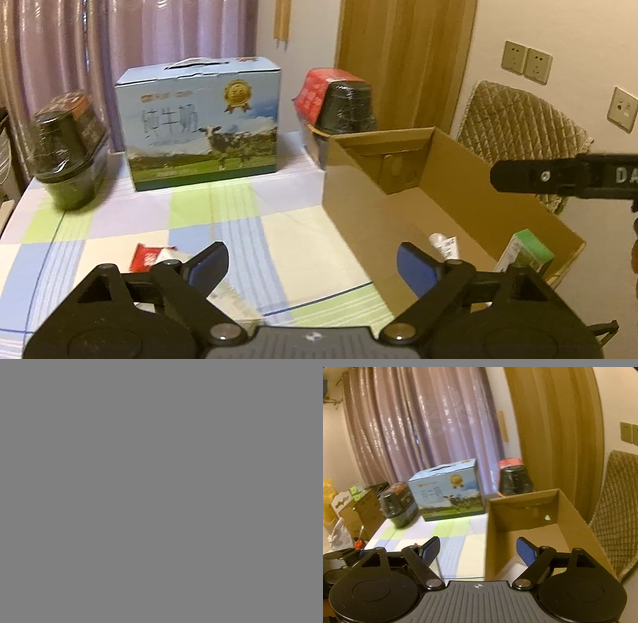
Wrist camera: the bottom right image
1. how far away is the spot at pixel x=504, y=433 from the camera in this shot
36.7 inches.
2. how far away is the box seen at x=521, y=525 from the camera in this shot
17.5 inches.
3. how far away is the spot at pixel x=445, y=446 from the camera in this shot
54.1 inches.
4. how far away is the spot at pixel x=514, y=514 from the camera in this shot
16.9 inches.
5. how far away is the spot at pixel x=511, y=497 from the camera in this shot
15.9 inches.
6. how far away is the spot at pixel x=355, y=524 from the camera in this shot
36.1 inches.
